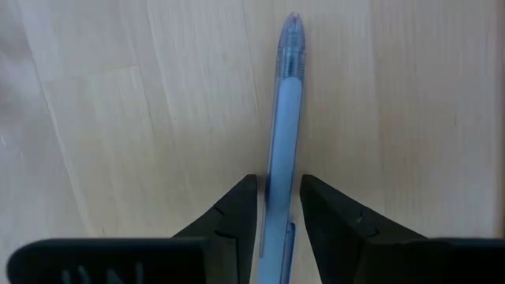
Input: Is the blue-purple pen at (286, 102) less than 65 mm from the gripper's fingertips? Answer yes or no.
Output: Yes
